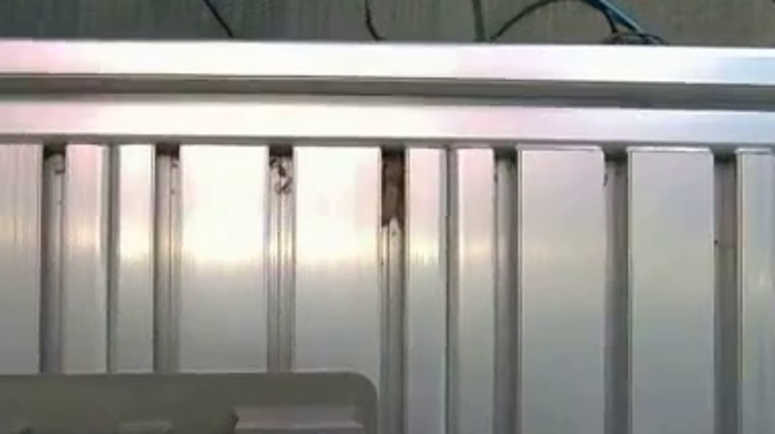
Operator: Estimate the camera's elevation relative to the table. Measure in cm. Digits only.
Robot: 28.5
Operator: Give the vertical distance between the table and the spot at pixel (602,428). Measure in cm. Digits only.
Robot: 0.0
